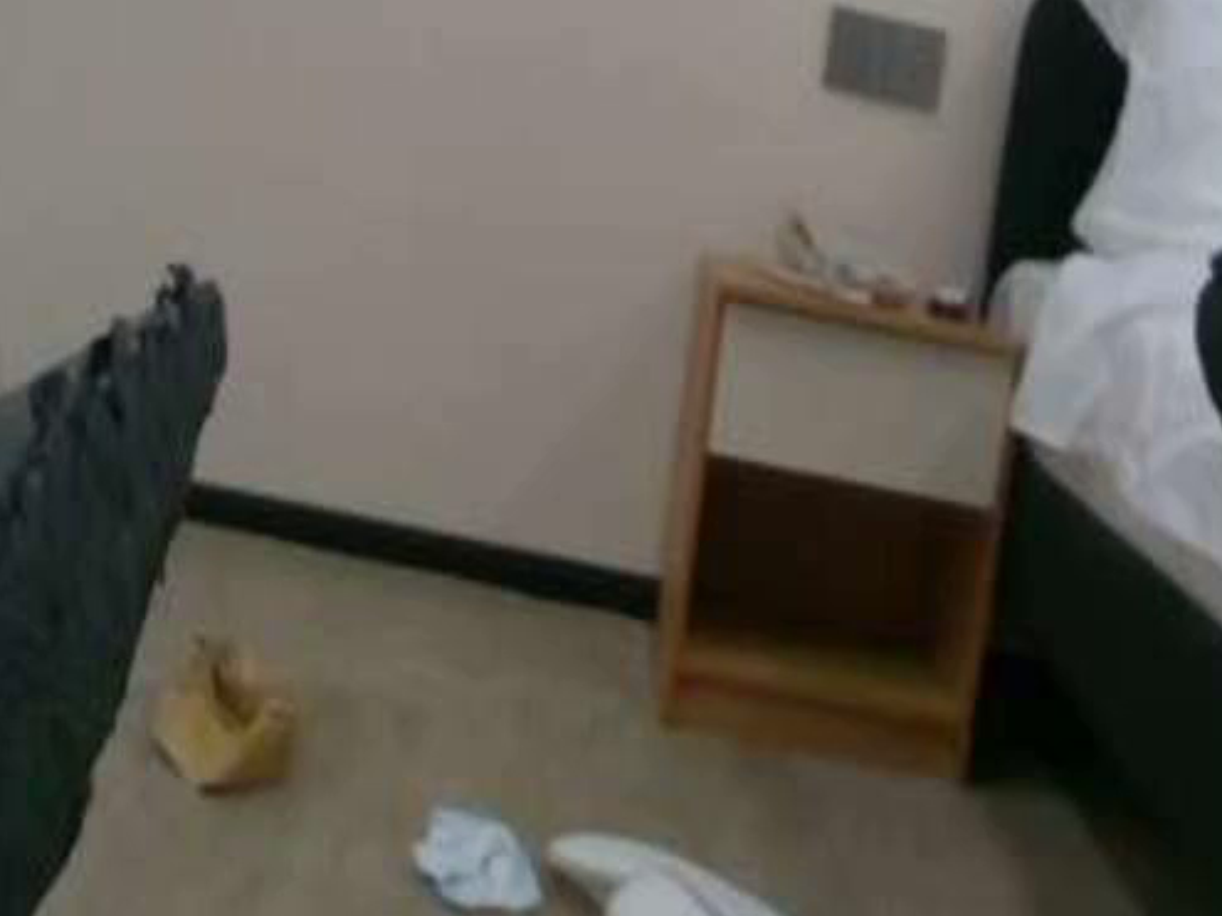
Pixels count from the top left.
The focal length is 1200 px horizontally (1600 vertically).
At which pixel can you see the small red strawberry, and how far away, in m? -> small red strawberry not visible
